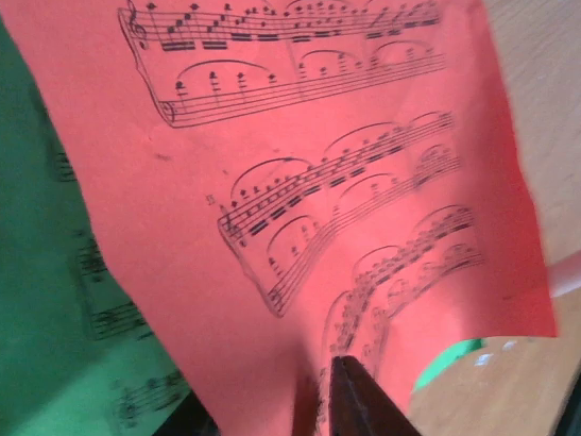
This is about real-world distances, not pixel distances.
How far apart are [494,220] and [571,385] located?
0.21 meters

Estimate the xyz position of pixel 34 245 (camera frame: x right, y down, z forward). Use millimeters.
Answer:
(-59, 6, 93)

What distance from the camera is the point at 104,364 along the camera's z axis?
0.10 m

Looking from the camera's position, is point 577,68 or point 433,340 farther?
point 577,68

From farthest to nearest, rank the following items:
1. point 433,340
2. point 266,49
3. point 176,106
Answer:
point 433,340 > point 266,49 > point 176,106

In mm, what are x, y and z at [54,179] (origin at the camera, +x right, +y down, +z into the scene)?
(-55, -9, 95)

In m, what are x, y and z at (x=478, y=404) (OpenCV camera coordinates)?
(0.105, 0.104, 0.229)

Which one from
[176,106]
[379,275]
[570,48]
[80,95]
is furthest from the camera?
[570,48]

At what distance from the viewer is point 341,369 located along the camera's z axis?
0.08 m

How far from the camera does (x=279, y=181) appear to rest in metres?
0.13

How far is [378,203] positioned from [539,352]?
7.82 inches

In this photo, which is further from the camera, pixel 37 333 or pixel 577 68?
pixel 577 68

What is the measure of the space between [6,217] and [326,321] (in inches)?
3.76

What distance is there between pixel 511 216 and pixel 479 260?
0.084ft

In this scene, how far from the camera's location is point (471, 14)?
19.7cm

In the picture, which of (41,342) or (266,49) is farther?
(266,49)

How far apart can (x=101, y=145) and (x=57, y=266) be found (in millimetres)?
32

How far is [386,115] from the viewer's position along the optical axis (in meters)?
0.17

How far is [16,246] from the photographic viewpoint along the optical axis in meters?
0.09

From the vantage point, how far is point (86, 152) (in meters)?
0.09

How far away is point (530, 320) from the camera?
19.7 cm

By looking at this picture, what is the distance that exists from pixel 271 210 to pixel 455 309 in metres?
0.12

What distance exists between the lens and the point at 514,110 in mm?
238
